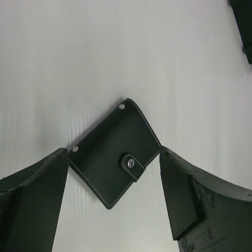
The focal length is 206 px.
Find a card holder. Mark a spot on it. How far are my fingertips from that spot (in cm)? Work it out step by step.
Where the fingertips would meet: pixel (113, 152), depth ≈ 14.9 cm
Card holder: pixel (115, 152), depth ≈ 22.9 cm
Forward = object depth - fingertip depth = 22.9 - 14.9 = 8.0 cm
Right of the fingertips ≈ 0.3 cm
Down from the fingertips ≈ 1.0 cm
Distance = √(forward² + right² + down²) = √(8.0² + 0.3² + 1.0²) = 8.1 cm
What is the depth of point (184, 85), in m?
0.308
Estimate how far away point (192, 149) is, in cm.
32.1
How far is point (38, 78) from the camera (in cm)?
20.2
